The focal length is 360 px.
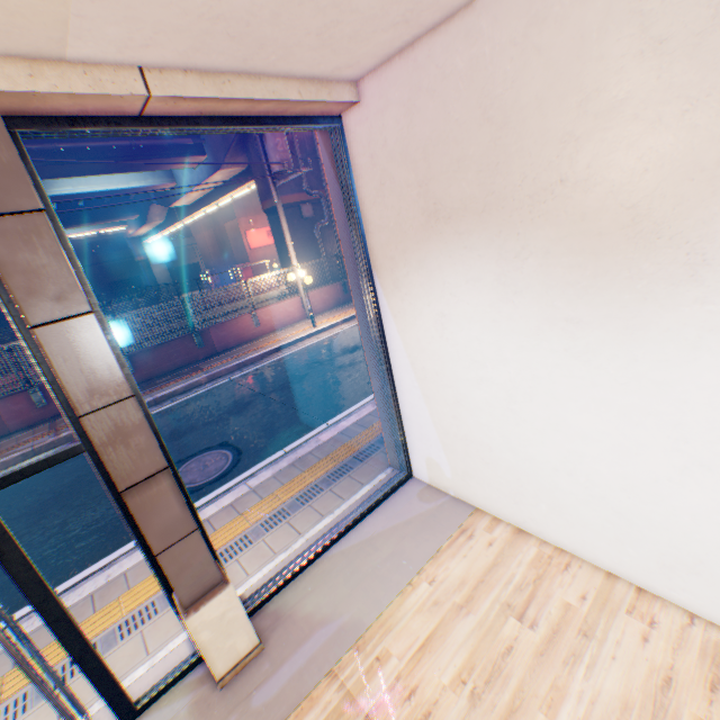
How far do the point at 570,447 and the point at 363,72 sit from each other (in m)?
3.53

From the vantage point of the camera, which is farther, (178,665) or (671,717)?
(178,665)

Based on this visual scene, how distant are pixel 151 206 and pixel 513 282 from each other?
31.6m

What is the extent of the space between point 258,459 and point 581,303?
222 inches

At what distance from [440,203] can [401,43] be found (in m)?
1.13

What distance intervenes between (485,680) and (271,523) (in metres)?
2.84

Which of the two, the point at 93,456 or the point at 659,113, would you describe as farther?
the point at 93,456

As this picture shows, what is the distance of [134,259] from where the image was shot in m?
47.5

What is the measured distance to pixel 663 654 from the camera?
8.42 feet

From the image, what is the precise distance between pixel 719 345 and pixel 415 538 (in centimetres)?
311

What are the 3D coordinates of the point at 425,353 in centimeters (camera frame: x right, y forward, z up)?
(70, 380, 7)

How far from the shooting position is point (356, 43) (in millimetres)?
2461

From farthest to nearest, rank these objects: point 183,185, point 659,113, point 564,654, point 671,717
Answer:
point 183,185 > point 564,654 > point 671,717 > point 659,113

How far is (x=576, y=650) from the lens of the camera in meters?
2.69

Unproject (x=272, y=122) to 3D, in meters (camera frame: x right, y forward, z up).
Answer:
(-0.73, 3.01, 1.99)

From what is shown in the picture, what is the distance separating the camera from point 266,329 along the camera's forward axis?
47.0 feet

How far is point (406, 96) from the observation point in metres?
2.86

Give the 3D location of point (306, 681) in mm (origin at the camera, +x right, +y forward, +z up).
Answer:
(-428, 2883, -2572)

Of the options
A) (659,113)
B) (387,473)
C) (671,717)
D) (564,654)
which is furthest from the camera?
(387,473)

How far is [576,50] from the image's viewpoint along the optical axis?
79.4 inches

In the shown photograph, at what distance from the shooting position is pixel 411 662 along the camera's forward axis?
2857mm

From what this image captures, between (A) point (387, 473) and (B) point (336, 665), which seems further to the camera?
(A) point (387, 473)

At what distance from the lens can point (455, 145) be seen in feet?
8.95
